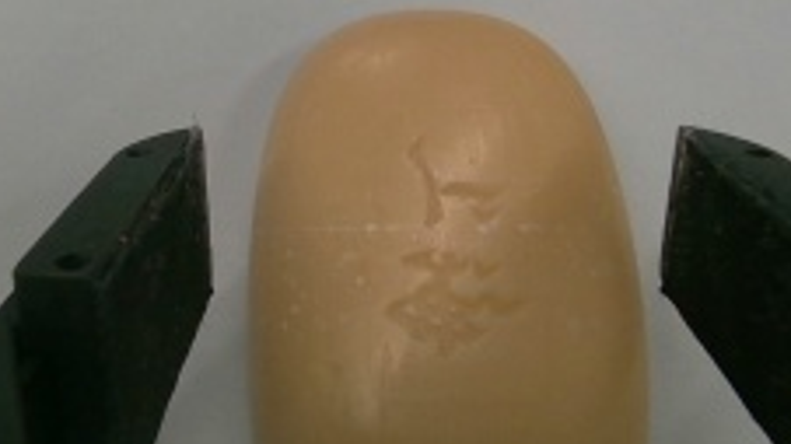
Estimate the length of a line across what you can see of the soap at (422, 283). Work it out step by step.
Actual span ≈ 4.7 cm
Endpoints: (250, 283), (635, 283)
Apparent span = 635 - 250 = 385 px
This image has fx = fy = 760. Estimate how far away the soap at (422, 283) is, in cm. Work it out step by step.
Distance from the camera = focal length * actual span / apparent span = 760 * 4.7 / 385 = 9.3 cm
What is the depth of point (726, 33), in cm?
15.1
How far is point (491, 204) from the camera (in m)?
0.092
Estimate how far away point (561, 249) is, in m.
0.091
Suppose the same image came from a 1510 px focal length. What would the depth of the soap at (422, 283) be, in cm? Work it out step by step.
Distance from the camera = focal length * actual span / apparent span = 1510 * 4.7 / 385 = 18.4 cm
